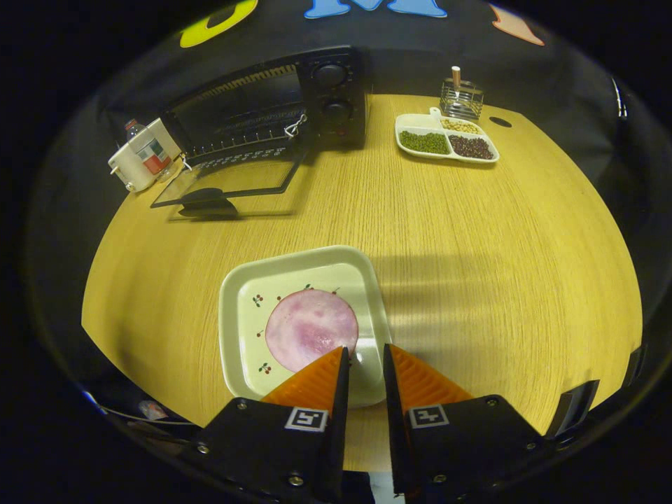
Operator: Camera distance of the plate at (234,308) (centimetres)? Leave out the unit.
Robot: 20.0
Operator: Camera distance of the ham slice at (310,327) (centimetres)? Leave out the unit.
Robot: 17.1
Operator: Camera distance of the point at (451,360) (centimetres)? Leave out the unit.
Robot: 14.2
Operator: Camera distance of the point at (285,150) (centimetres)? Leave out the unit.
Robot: 27.0
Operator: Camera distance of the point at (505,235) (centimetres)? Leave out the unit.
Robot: 18.5
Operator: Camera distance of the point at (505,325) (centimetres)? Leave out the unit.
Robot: 14.3
